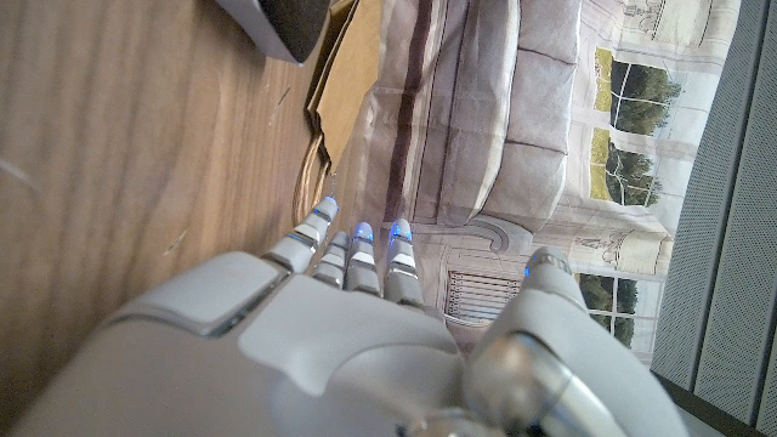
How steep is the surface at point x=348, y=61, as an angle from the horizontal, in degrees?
10°

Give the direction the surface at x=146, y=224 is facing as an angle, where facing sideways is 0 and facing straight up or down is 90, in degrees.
90°

